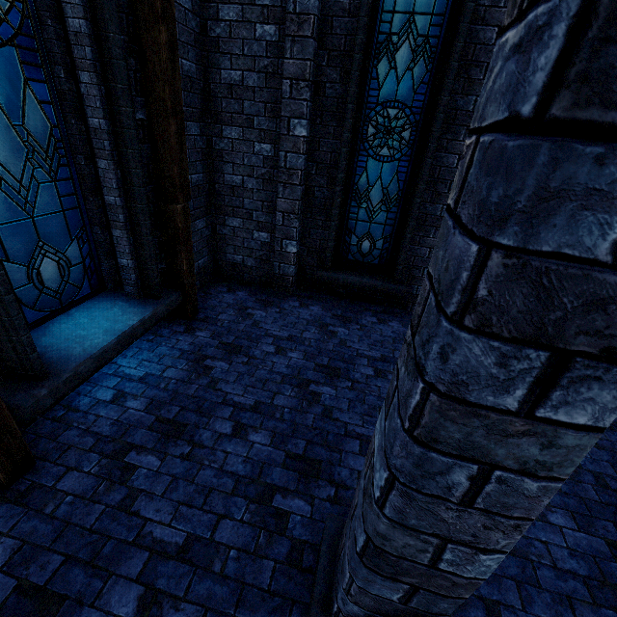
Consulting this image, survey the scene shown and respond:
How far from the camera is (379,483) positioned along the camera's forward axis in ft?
3.75

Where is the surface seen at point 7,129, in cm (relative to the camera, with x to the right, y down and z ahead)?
(-276, -164, 283)

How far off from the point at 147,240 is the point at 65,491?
278cm

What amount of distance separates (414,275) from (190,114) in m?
4.59

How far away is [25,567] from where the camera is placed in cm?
223

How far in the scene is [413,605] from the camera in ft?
4.51

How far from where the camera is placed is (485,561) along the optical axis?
109cm

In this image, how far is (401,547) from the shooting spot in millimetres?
1159

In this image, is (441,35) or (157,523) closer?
(157,523)

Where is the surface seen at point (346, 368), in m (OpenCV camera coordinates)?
(0.55, 0.87, 4.47)

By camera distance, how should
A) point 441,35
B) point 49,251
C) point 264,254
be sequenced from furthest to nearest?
point 264,254 > point 441,35 > point 49,251

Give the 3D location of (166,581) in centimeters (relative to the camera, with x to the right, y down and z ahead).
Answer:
(-103, 198, 224)

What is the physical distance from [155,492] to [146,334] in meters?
2.56

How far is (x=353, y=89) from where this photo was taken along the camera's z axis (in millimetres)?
4590

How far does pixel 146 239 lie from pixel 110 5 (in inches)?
87.8

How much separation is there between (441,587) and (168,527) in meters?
2.23

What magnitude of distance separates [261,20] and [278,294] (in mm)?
4231

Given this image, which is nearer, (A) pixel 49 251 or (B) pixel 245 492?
(B) pixel 245 492

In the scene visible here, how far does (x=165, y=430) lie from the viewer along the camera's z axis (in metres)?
3.30

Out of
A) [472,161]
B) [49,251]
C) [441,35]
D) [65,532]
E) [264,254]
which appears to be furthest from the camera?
[264,254]

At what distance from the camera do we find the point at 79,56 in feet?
9.82

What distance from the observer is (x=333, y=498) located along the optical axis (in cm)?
286

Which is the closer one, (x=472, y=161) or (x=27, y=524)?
(x=472, y=161)
